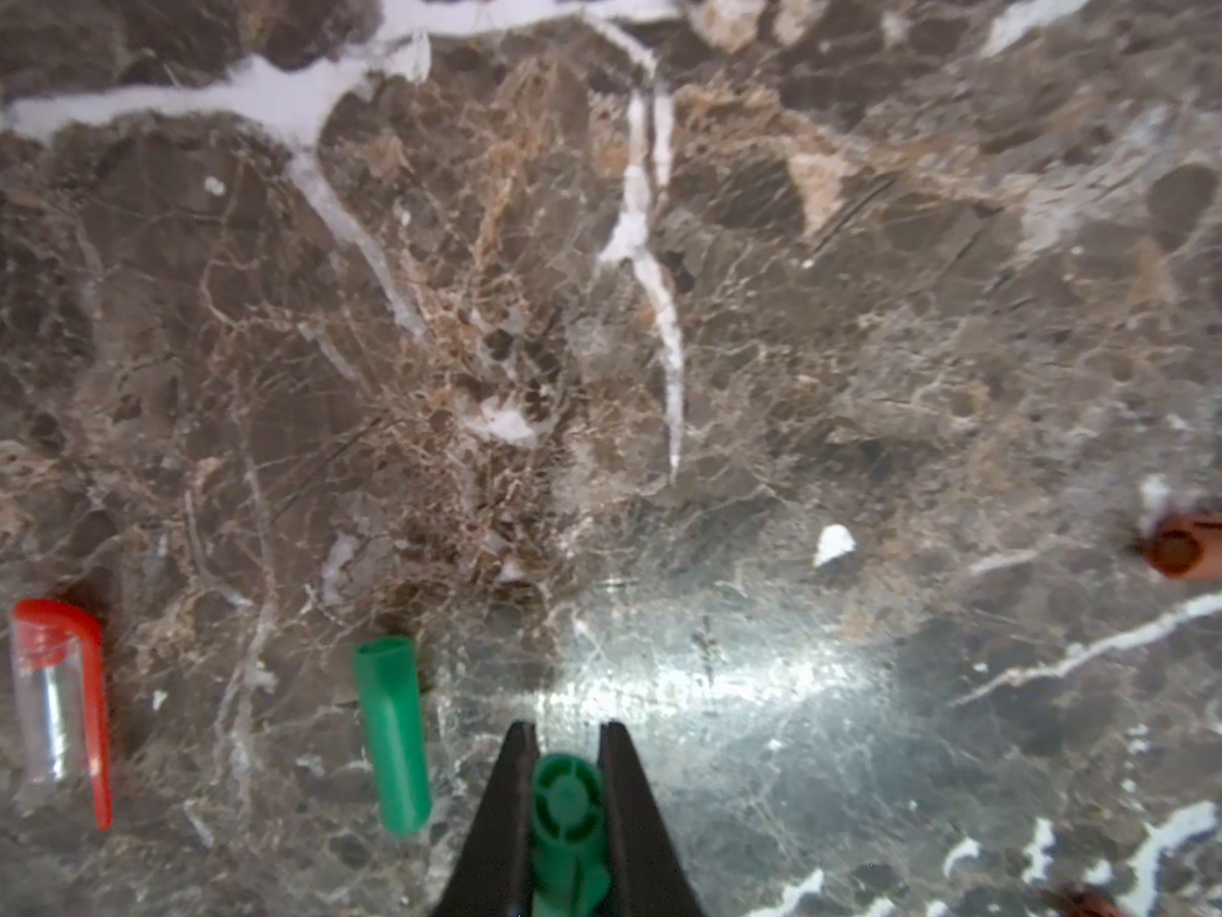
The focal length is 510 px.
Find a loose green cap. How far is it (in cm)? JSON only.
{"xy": [393, 734], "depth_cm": 10.6}
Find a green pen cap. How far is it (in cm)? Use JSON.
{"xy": [569, 801], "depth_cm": 7.7}
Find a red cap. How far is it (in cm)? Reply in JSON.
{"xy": [61, 698], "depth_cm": 10.6}
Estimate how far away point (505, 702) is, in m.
0.12
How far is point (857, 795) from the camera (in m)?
0.14
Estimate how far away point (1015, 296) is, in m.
0.12
